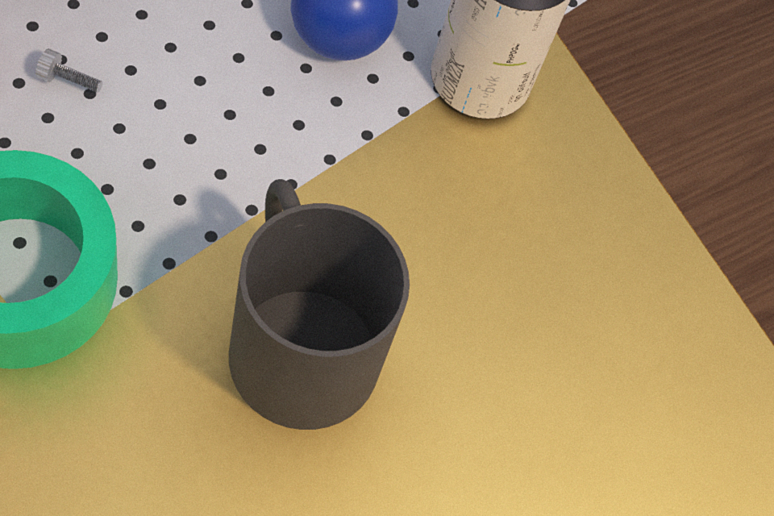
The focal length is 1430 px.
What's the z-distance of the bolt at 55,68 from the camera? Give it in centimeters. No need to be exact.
It's 86 cm away.
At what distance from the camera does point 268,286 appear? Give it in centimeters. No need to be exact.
The camera is 81 cm from point 268,286.
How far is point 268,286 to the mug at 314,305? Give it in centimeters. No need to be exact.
About 3 cm, straight-line.
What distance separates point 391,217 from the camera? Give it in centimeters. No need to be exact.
Close to 87 cm.
